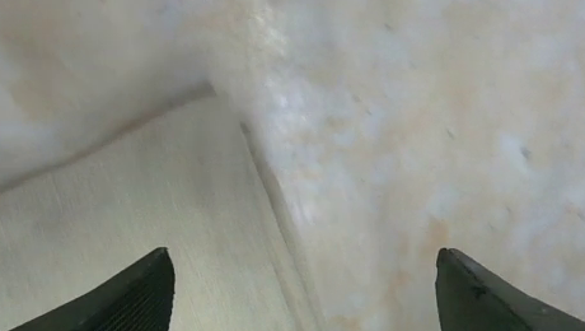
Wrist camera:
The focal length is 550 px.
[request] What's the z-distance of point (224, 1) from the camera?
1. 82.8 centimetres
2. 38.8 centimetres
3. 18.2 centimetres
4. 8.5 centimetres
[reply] 3.
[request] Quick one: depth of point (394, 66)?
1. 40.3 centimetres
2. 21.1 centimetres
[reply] 2.
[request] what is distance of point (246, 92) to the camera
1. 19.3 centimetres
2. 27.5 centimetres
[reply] 1.
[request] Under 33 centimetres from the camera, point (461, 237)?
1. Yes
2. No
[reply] 1.
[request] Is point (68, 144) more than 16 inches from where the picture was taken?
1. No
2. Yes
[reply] 1.
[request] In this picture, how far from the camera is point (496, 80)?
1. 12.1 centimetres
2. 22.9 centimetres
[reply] 2.
